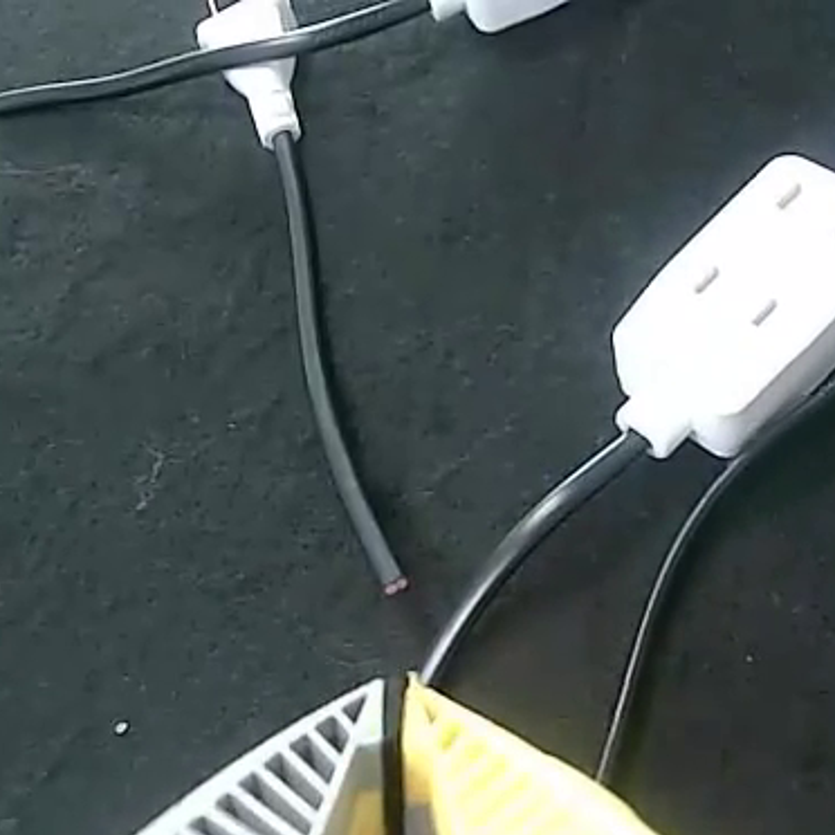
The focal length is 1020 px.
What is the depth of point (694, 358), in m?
0.166
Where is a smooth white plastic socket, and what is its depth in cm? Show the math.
Location: (800, 263)
Edges: (689, 244), (825, 375)
Apparent span = √((825 - 689)² + (375 - 244)²) = 189 px
True span ≈ 3.1 cm
Distance from the camera = focal length · true span / apparent span = 1020 · 3.1 / 189 = 16.7 cm
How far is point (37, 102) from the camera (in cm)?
26.3
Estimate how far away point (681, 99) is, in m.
0.212
